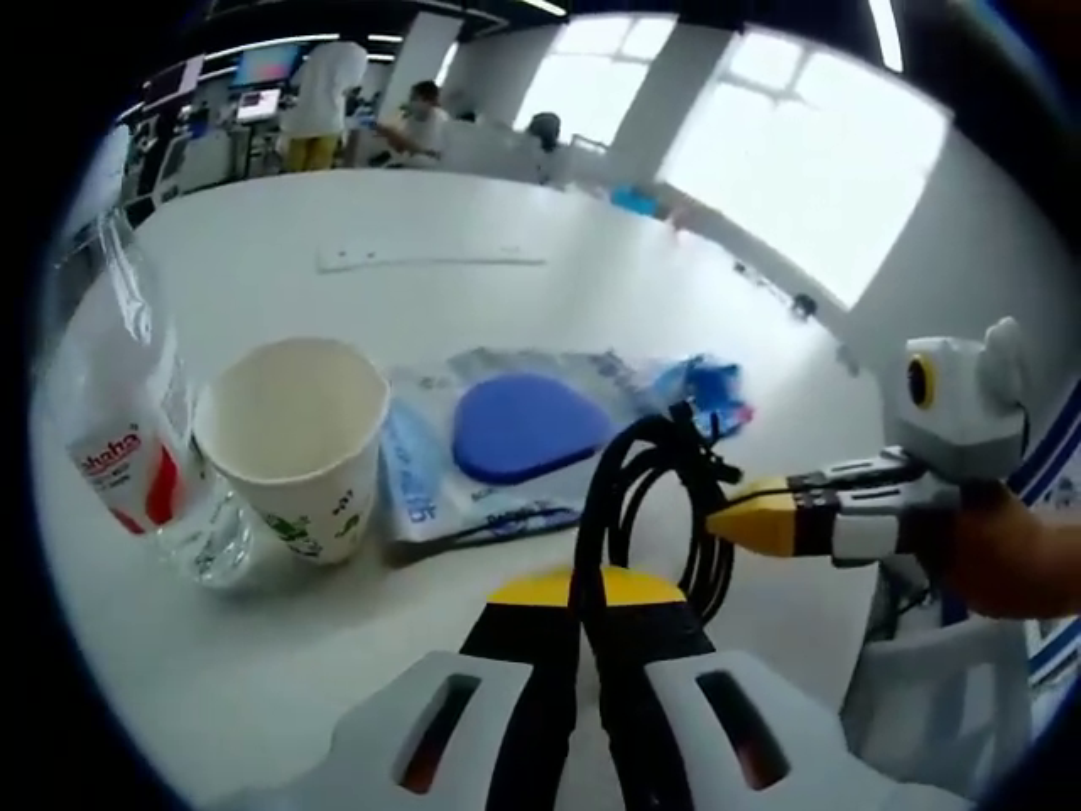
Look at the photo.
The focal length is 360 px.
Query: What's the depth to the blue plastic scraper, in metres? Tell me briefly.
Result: Close to 0.22 m.
